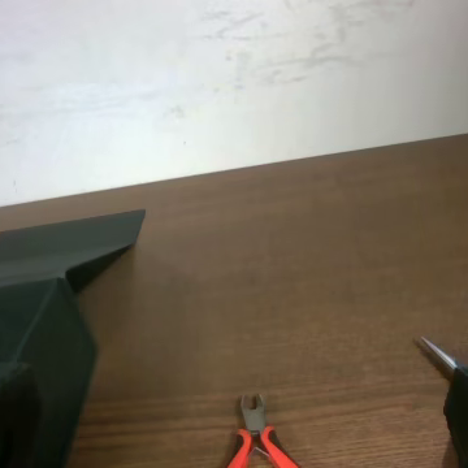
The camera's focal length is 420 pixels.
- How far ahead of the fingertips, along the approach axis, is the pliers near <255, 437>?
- 4.6 in forward.
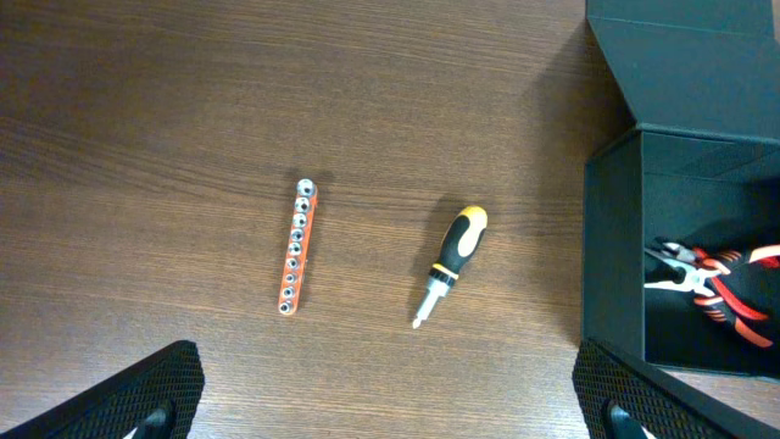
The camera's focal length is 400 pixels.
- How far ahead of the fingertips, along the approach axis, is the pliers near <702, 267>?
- 9.0 in forward.
